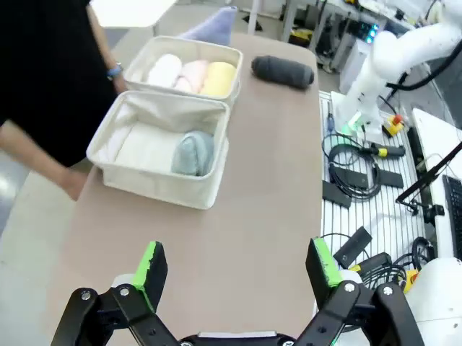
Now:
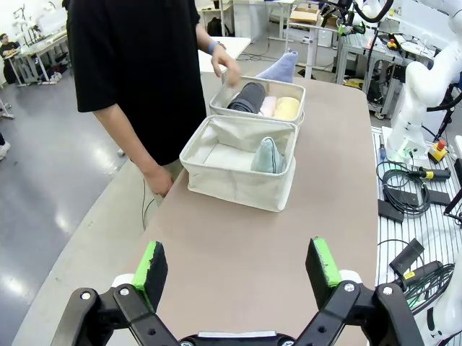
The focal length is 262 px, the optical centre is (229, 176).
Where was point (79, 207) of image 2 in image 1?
[12, 181]
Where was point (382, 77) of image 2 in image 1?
[334, 29]
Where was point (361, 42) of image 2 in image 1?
out of view
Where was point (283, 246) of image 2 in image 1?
[212, 253]
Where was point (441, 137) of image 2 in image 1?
[392, 97]
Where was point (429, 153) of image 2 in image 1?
[384, 126]
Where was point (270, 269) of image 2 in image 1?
[199, 281]
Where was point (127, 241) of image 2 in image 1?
[62, 214]
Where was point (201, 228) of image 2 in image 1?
[120, 235]
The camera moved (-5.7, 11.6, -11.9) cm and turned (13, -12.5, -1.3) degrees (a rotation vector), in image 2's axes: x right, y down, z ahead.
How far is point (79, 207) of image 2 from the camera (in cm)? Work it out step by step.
Same point in image 1: (12, 181)
Lens distortion: too large to triangulate
Depth ≈ 183.7 cm
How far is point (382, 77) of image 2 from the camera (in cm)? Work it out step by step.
Same point in image 1: (334, 29)
Lens distortion: too large to triangulate
Depth ≈ 232.8 cm
